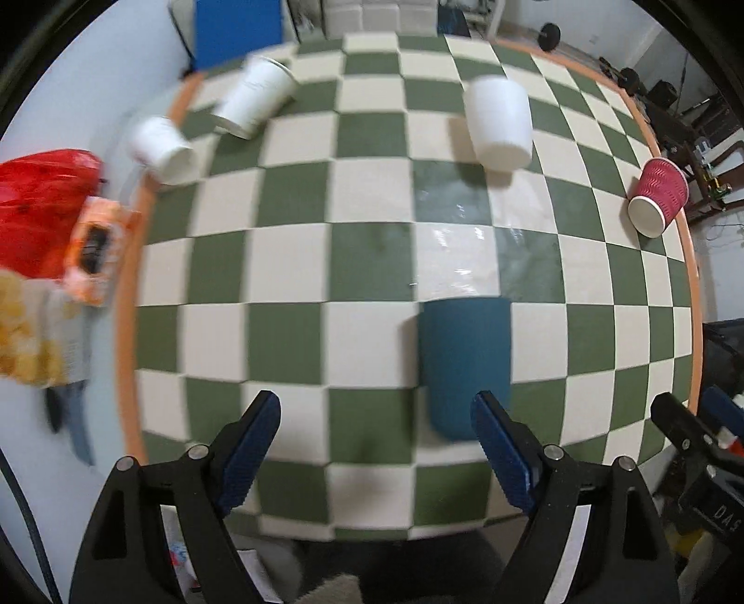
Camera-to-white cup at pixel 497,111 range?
20.7 centimeters.
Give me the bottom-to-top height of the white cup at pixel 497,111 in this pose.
7.5 centimeters.
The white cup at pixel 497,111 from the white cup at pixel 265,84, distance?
24.9 centimeters.
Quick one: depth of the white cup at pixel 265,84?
22.2 centimeters.
